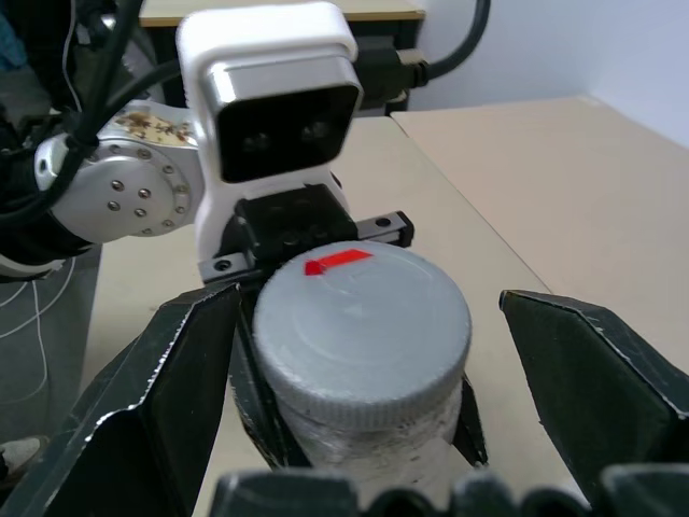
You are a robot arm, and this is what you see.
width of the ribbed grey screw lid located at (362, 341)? 4.6 cm
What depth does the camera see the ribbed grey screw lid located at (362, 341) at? 9.0 cm
